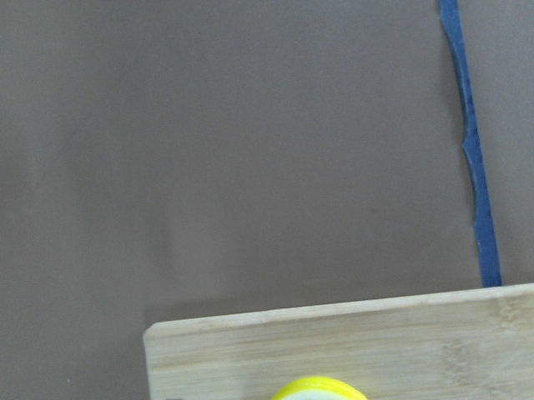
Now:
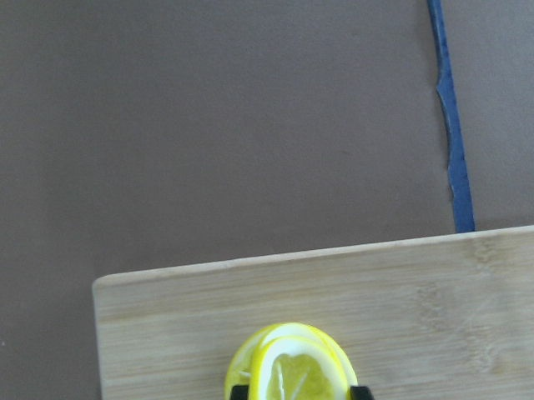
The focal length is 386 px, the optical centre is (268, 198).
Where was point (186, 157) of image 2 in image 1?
[224, 216]
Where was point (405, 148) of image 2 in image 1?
[431, 205]
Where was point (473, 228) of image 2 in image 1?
[500, 282]
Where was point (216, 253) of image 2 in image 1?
[252, 304]
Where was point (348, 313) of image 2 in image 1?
[376, 367]
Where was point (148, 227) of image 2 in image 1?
[191, 279]
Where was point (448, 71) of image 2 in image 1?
[474, 128]
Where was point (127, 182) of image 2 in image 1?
[171, 238]
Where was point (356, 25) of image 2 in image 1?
[382, 86]
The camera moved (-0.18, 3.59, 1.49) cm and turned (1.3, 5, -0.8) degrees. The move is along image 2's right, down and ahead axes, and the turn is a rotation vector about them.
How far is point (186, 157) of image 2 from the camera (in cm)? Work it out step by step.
In image 1: (224, 216)
Lens distortion: small
Corrected for the turn = (224, 216) rotated by (-1.3, -5, 0.8) degrees = (189, 224)
Disparity in y = 224 − 157 = 67 px
Pixels from centre = 224 − 198 = 26 px
Depth = (focal length × move down − pixels from centre × move ahead) ÷ disparity = (386 × 3.59 − 26 × 1.49) ÷ 67 = (1385.74 − 38.74) ÷ 67 = 1347 ÷ 67 = 20.1 cm
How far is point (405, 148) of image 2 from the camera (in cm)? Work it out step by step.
In image 1: (431, 205)
Lens distortion: small
Corrected for the turn = (431, 205) rotated by (-1.3, -5, 0.8) degrees = (393, 215)
Disparity in y = 215 − 148 = 67 px
Pixels from centre = 215 − 198 = 17 px
Depth = (focal length × move down − pixels from centre × move ahead) ÷ disparity = (386 × 3.59 − 17 × 1.49) ÷ 67 = (1385.74 − 25.33) ÷ 67 = 1360.41 ÷ 67 = 20.3 cm
